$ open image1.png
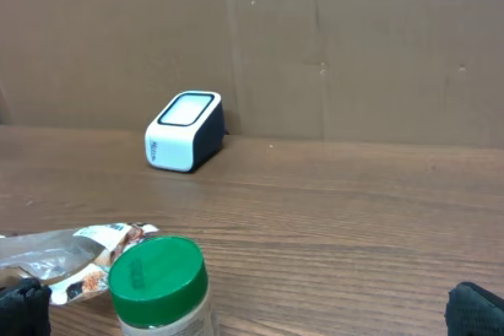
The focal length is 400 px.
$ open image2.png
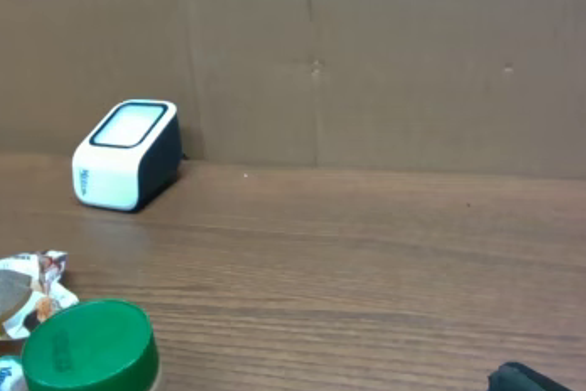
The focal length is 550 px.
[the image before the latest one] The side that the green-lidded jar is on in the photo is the left.
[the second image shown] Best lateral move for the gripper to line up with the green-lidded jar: left.
